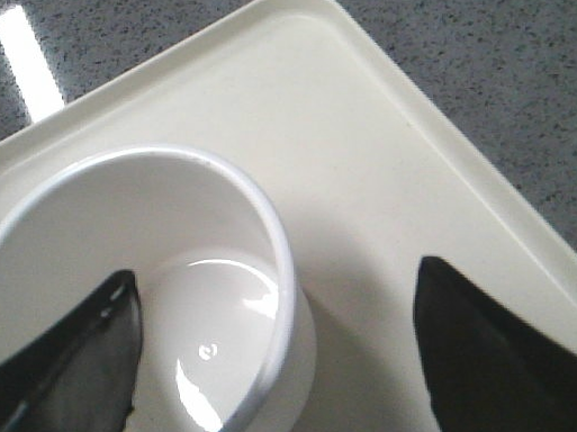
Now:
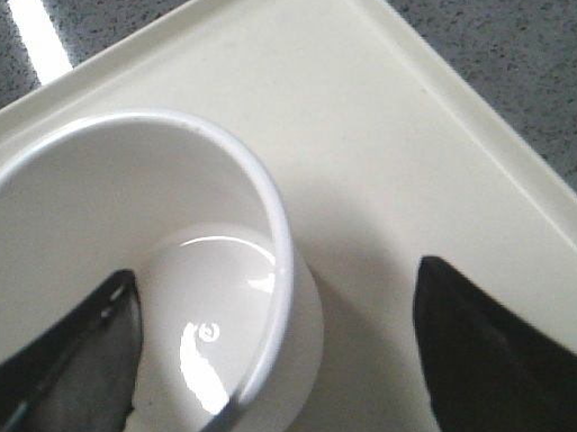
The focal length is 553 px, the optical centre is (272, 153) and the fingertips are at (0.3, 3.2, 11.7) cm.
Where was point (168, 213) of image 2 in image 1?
[171, 238]
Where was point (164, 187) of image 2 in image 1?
[171, 214]
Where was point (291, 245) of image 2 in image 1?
[293, 269]
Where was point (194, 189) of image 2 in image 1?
[197, 216]
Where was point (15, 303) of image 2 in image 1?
[33, 320]
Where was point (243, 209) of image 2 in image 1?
[243, 235]
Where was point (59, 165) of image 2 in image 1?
[75, 194]
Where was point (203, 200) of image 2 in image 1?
[205, 226]
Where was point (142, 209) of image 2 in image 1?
[148, 235]
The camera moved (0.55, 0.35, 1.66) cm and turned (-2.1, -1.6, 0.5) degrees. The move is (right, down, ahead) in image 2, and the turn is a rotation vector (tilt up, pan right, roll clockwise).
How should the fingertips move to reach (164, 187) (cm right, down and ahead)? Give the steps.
Match in image 1: (171, 214)
Lens distortion: small
Without the rotation = (171, 214) rotated by (2.1, 1.6, -0.5) degrees = (188, 194)
Shift in x = 188 - 164 = 24 px
Pixels from centre = 188 - 272 = -84 px
Depth = (focal length × move right - pixels from centre × move ahead) / shift = (553 × 0.55 - (-84) × 1.66) / 24 = (304.15 - (-139.44)) / 24 = 443.59 / 24 = 18.5 cm
Right of the camera = (x - centre x) × depth / focal length = (164 - 272) × 18.5 / 553 = -3.6 cm
Down from the camera = (y - centre y) × depth / focal length = (187 - 153) × 18.5 / 553 = 1.1 cm
From the fingertips = (right, down, depth) - fingertips = (-3.6, 1.1, 18.5) - (0.3, 3.2, 11.7) = (-3.9, -2.1, 6.8) cm
Would closing now pinch that exact spot? no
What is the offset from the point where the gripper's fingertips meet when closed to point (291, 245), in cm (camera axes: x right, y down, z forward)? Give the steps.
Match in image 1: (293, 269)
Lens distortion: small
Without the rotation = (293, 269) rotated by (2.1, 1.6, -0.5) degrees = (309, 248)
Shift in x = 309 - 291 = 18 px
Pixels from centre = 309 - 272 = 37 px
Depth = (focal length × move right - pixels from centre × move ahead) / shift = (553 × 0.55 - 37 × 1.66) / 18 = (304.15 - 61.42) / 18 = 242.73 / 18 = 13.5 cm
Right of the camera = (x - centre x) × depth / focal length = (291 - 272) × 13.5 / 553 = 0.5 cm
Down from the camera = (y - centre y) × depth / focal length = (245 - 153) × 13.5 / 553 = 2.2 cm
From the fingertips = (right, down, depth) - fingertips = (0.5, 2.2, 13.5) - (0.3, 3.2, 11.7) = (0.2, -1.0, 1.8) cm
Would closing now pinch that exact spot? no
